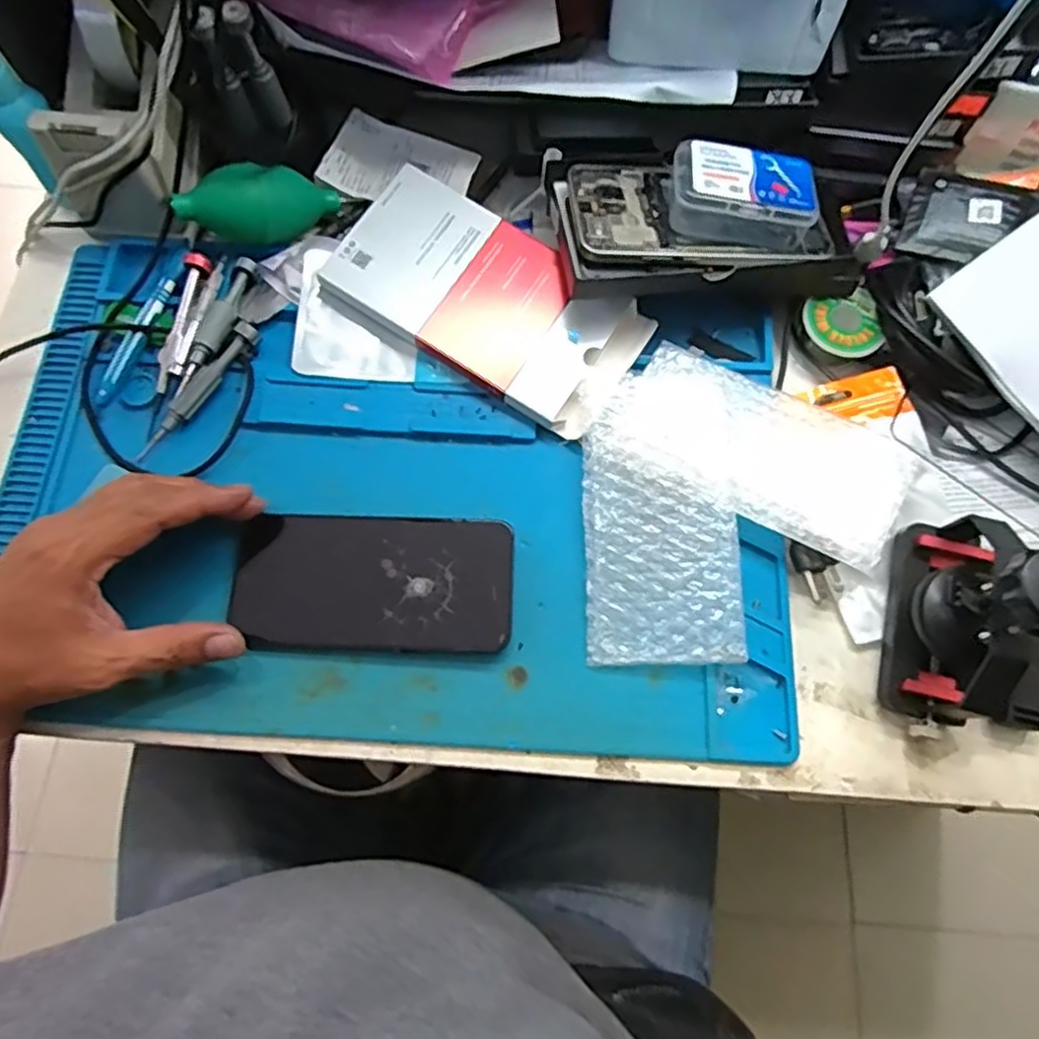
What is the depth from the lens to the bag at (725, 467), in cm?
41.2
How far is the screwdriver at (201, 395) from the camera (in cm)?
44.2
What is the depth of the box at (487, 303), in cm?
45.1
